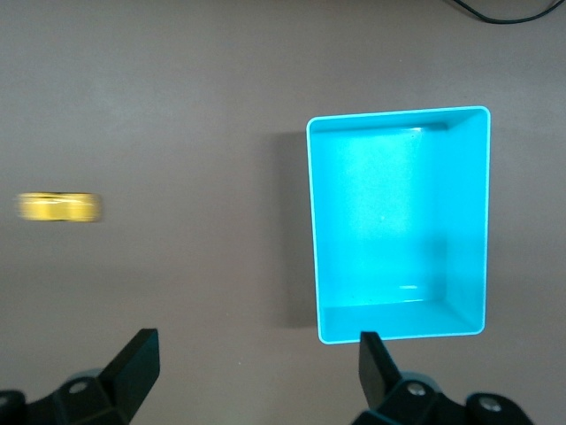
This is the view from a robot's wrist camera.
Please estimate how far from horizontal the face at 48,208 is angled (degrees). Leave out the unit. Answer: 1
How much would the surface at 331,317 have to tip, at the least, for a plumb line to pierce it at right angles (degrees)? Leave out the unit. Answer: 87
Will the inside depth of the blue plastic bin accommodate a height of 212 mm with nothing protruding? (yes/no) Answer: no
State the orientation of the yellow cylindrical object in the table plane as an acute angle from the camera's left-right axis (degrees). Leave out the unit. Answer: 2
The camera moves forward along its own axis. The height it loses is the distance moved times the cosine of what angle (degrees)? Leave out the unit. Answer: 9
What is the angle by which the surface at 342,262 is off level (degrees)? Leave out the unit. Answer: 0
